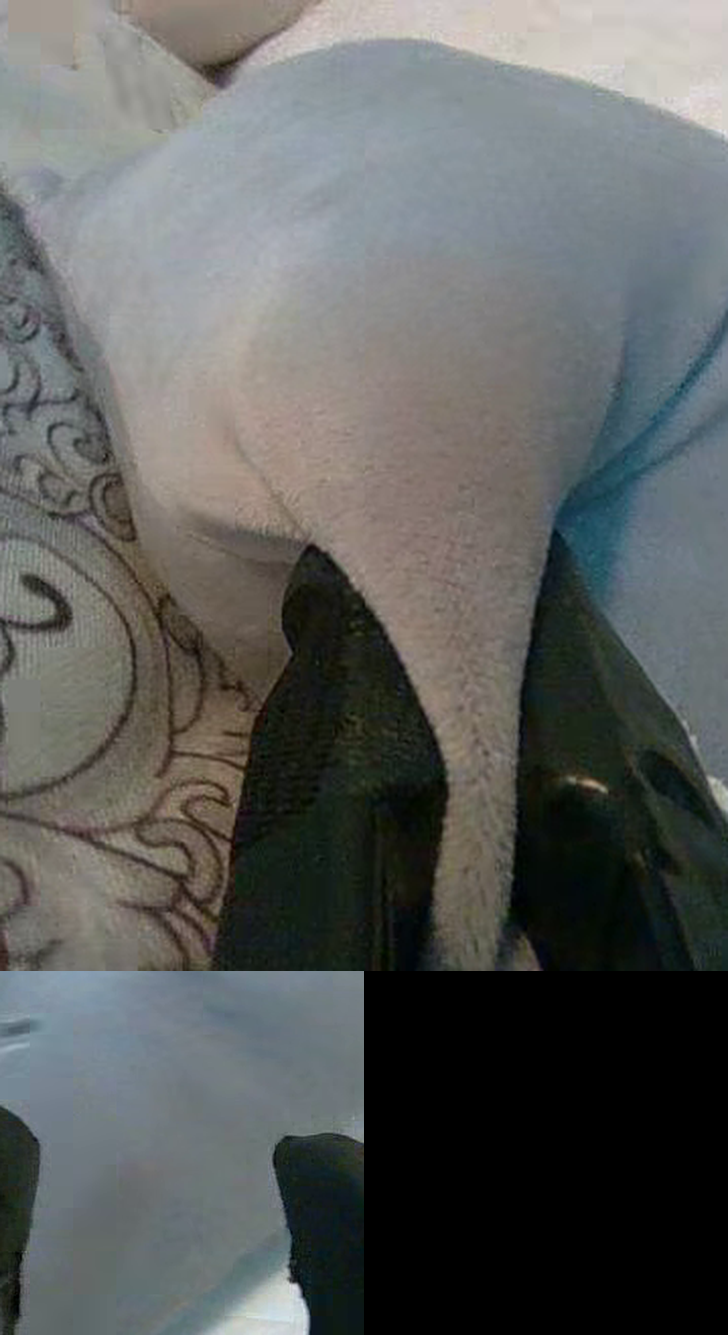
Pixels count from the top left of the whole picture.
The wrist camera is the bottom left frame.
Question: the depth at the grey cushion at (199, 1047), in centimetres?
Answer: 23.5 cm

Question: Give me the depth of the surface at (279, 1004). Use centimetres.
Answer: 25.0 cm

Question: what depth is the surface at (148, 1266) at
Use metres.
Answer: 0.241 m

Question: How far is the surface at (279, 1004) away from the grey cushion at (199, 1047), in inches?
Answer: 1.8 in

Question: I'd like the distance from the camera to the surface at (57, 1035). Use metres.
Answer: 0.211 m

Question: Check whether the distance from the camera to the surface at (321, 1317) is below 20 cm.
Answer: yes

